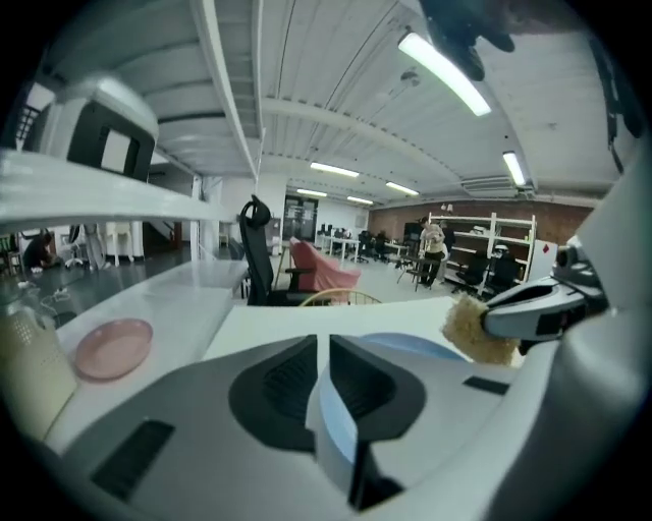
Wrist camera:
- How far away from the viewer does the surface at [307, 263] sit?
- 1.43 m.
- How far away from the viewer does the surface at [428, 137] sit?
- 2.04 m.
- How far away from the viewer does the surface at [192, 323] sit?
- 0.42 m.
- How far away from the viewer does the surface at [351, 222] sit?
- 5.33 m.
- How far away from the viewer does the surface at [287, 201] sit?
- 5.00 m.
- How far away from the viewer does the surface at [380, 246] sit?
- 5.18 m.
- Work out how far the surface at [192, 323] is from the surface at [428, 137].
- 3.76 m.
